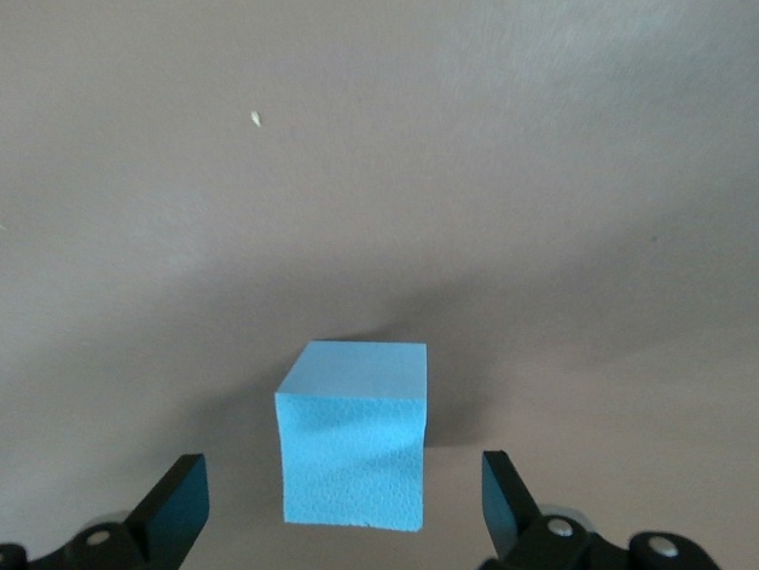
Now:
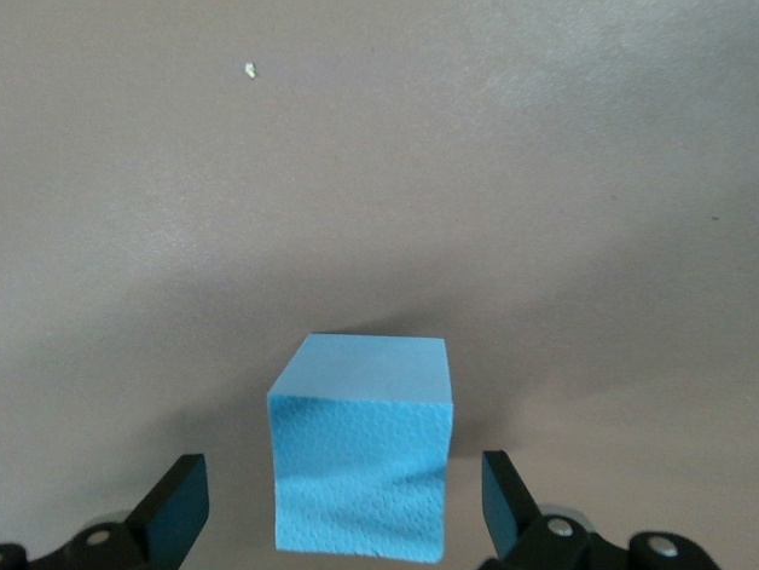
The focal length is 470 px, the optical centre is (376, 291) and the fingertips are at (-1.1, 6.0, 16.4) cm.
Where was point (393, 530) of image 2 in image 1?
[381, 504]
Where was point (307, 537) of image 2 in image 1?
[310, 511]
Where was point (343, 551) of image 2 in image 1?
[340, 522]
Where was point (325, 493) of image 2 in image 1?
[324, 474]
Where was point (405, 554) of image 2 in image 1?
[391, 525]
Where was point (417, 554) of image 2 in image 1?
[401, 525]
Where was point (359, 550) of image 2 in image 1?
[353, 521]
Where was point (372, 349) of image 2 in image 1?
[364, 353]
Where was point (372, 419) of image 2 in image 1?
[361, 413]
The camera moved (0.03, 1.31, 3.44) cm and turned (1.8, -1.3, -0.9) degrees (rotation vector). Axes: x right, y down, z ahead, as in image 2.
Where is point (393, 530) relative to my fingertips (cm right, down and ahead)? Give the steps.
Match in image 1: (381, 504)
Lens distortion: small
Without the rotation = (381, 504) rotated by (-1.8, 1.3, 0.9) degrees = (388, 522)
Parallax in y = 522 − 530 = -8 px, too small to triangulate
Depth ≈ 14.7 cm
Right of the camera = (x − centre x) × depth ÷ focal length = (393 − 376) × 14.7 ÷ 470 = 0.5 cm
Down from the camera = (y − centre y) × depth ÷ focal length = (530 − 291) × 14.7 ÷ 470 = 7.5 cm
From the fingertips = (right, down, depth) − fingertips = (0.5, 7.5, 14.7) − (-1.1, 6.0, 16.4) = (1.6, 1.5, -1.7) cm
Is that point where the fingertips would close? maybe
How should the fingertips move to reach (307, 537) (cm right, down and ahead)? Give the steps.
Match in image 1: (310, 511)
Lens distortion: small
Without the rotation = (310, 511) rotated by (-1.8, 1.3, 0.9) degrees = (316, 528)
Parallax in x = 316 − 307 = 9 px, too small to triangulate
Depth ≈ 15.1 cm
Right of the camera = (x − centre x) × depth ÷ focal length = (307 − 376) × 15.1 ÷ 470 = -2.2 cm
Down from the camera = (y − centre y) × depth ÷ focal length = (537 − 291) × 15.1 ÷ 470 = 7.9 cm
From the fingertips = (right, down, depth) − fingertips = (-2.2, 7.9, 15.1) − (-1.1, 6.0, 16.4) = (-1.1, 1.9, -1.3) cm
Is that point where the fingertips would close? no
